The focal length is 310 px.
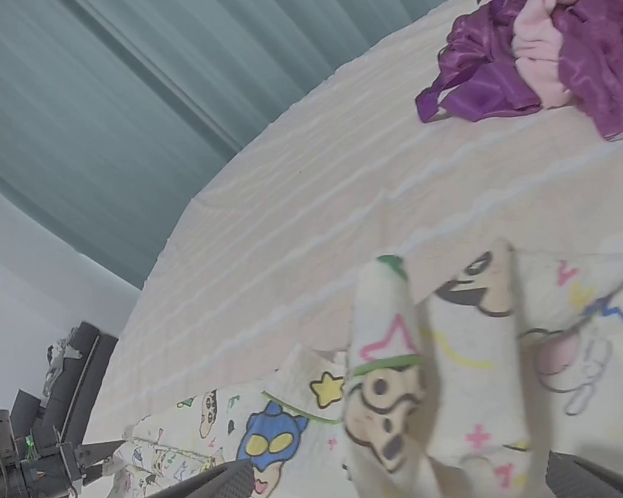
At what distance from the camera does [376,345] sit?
0.304ft

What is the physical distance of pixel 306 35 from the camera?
1.288 meters

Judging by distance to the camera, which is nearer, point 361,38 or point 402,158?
point 402,158

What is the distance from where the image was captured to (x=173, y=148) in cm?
169.8

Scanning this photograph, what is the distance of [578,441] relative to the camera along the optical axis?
0.073 meters

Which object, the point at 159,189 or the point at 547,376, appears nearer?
the point at 547,376

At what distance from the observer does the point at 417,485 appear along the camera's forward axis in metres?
0.079

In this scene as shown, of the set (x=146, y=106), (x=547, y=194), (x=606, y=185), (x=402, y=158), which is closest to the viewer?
(x=606, y=185)

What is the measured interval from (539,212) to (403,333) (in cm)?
13.2

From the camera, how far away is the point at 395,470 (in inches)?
3.09

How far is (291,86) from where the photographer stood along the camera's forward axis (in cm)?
144.3

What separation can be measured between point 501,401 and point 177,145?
189.9 centimetres

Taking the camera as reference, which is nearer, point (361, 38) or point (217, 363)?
point (217, 363)

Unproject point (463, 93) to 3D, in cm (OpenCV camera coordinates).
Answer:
(13.7, -15.7, 26.7)

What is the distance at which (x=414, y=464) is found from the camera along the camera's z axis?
79 mm

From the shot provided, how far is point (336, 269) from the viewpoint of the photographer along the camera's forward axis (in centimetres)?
26.0

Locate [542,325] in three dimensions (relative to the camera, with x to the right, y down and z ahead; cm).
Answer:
(9.4, 2.9, 10.1)

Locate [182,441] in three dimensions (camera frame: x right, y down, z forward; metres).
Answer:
(-0.142, 0.187, 0.278)

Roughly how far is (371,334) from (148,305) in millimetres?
900

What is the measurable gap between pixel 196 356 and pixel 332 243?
0.740ft

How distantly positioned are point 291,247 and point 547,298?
0.281 m

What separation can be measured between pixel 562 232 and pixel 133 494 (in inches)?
19.73

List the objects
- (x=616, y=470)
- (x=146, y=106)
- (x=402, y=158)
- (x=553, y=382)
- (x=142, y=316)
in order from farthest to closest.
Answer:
(x=146, y=106) → (x=142, y=316) → (x=402, y=158) → (x=553, y=382) → (x=616, y=470)
